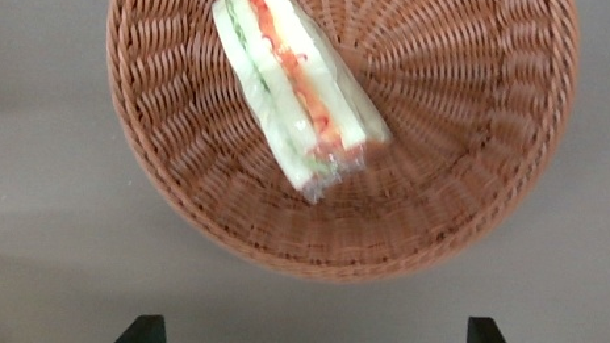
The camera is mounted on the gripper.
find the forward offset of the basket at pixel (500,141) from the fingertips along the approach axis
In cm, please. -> about 19.9 cm
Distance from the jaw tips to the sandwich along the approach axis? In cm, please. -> about 12.5 cm
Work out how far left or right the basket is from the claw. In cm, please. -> right by 11.2 cm
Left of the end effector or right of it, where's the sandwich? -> left
